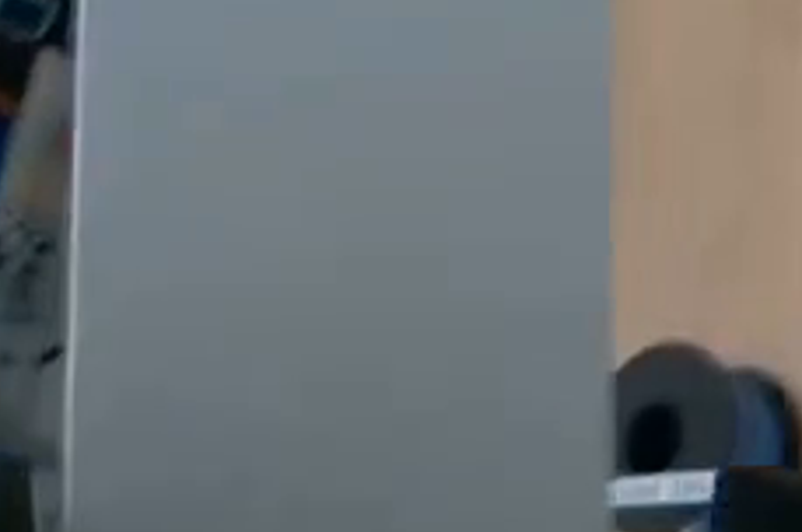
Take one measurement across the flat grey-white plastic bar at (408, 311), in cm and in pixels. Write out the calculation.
Real size: about 5.2 cm
Edges: (71, 311), (611, 311)
Size in pixels = 611 - 71 = 540 px
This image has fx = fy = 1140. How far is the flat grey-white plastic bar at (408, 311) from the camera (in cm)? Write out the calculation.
Depth = focal length * real size / size in pixels = 1140 * 5.2 / 540 = 11.0 cm
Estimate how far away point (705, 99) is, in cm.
44.6
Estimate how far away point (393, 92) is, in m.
0.111
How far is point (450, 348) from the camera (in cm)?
11.0
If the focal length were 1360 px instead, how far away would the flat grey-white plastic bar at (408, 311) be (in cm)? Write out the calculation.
Depth = focal length * real size / size in pixels = 1360 * 5.2 / 540 = 13.1 cm
